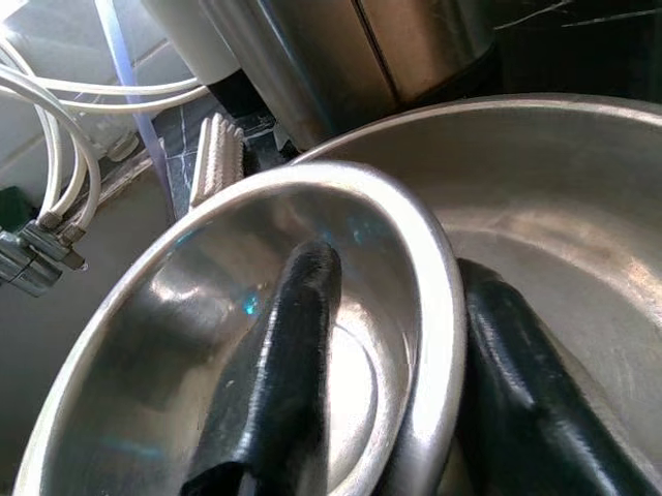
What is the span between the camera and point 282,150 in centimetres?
22.2

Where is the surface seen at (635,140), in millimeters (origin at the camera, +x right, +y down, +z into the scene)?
(75, -26, 103)

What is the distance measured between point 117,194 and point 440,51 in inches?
12.37

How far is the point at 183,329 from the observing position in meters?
0.14

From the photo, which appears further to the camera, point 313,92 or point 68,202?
point 68,202

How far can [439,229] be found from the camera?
0.08m

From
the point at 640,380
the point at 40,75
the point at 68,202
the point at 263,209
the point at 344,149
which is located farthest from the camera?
the point at 40,75

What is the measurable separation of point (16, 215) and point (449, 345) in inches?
17.57

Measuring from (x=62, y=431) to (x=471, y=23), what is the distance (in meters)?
0.20

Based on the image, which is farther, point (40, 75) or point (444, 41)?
point (40, 75)

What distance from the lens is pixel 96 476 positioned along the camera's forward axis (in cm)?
11.2

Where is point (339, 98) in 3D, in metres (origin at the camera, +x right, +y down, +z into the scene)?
(0.002, -0.063, 0.178)

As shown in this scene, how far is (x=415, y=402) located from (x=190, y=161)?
261 millimetres

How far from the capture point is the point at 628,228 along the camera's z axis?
11.3 cm

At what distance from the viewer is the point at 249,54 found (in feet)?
0.58

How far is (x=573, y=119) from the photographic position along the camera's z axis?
113 millimetres

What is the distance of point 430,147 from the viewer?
147 millimetres
